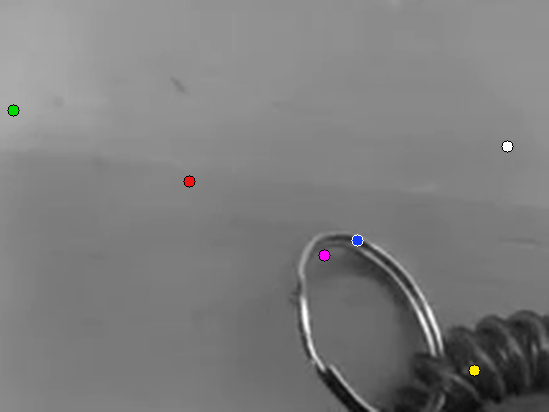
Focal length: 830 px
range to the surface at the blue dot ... 3.6in
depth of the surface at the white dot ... 3.4in
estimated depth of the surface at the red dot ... 3.6in
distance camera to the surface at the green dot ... 3.7in
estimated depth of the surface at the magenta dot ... 3.7in
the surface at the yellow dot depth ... 3.4in
